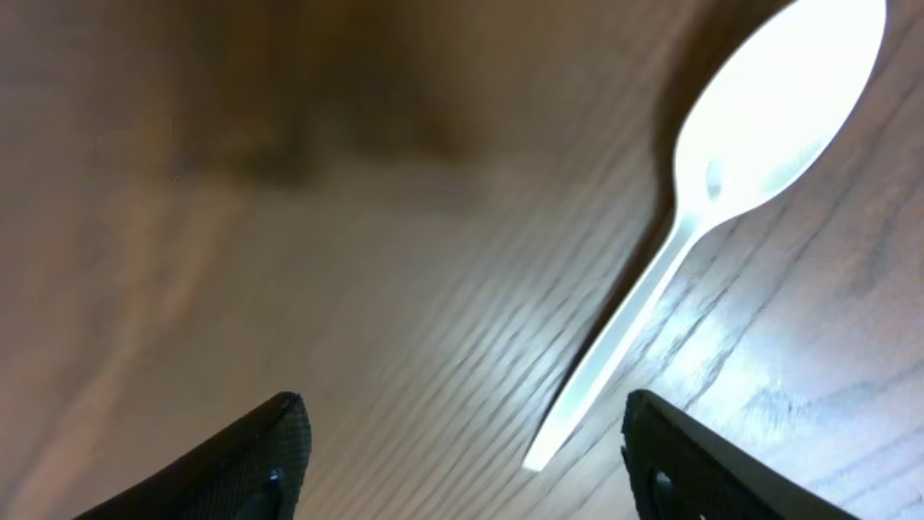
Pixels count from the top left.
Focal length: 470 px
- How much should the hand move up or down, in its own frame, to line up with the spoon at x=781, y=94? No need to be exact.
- You'd move 0.06 meters up.
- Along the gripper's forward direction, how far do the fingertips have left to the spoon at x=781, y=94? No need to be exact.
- 0.06 meters ahead.
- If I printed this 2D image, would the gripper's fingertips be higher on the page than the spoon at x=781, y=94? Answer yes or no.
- No.
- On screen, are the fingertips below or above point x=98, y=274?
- In the picture, the fingertips are below point x=98, y=274.
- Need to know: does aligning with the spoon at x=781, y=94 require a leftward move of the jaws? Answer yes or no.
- No
